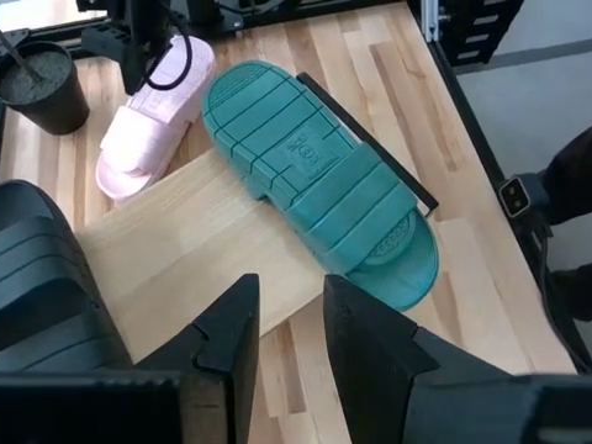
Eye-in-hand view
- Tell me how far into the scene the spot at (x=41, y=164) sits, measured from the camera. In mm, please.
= 592
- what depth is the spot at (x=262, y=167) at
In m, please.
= 0.359
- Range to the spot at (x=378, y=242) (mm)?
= 344
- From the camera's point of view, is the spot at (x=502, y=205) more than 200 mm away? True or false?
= True
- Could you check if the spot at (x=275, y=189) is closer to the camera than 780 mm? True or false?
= True
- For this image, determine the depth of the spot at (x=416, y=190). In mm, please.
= 372
